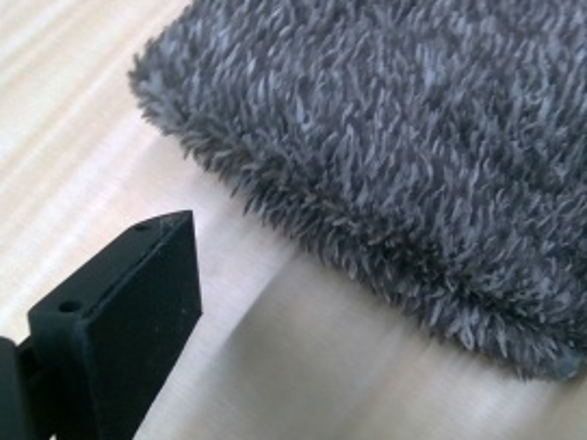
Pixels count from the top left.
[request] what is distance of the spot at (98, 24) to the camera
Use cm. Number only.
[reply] 15.9
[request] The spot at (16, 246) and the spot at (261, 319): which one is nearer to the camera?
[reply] spot at (261, 319)
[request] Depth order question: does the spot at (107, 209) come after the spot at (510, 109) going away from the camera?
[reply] Yes
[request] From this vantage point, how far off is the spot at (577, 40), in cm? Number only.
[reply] 9.6
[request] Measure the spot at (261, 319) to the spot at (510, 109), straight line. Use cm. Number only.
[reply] 7.2
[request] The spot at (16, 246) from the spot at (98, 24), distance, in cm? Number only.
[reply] 7.5
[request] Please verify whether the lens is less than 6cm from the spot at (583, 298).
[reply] No
